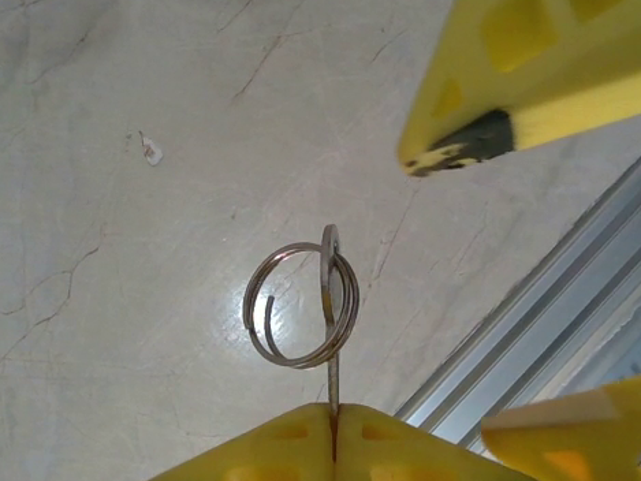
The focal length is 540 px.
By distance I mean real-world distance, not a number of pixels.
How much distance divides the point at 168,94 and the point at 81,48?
0.03m

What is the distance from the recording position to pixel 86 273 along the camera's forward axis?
18.2cm

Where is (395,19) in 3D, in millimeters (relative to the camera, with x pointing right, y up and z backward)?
(27, 79, -191)

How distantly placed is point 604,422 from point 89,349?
6.69 inches

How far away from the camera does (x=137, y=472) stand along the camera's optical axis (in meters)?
0.21

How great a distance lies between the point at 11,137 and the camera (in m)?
0.16

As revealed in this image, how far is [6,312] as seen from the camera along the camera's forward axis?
0.18 meters

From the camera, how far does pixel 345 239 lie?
21.3 centimetres

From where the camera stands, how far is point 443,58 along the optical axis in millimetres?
85

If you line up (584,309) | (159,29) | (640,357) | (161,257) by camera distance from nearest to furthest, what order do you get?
(159,29)
(161,257)
(584,309)
(640,357)

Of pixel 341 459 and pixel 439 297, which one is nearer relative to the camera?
pixel 341 459

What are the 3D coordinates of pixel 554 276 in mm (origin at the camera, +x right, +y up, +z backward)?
(116, -18, -263)

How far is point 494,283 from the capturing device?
25.0 cm

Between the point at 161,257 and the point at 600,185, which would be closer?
the point at 161,257

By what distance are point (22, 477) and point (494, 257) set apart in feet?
0.69

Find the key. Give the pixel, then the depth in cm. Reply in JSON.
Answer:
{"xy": [332, 314], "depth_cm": 8.5}

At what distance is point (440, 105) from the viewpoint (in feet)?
0.28

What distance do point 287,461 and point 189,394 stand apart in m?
0.15
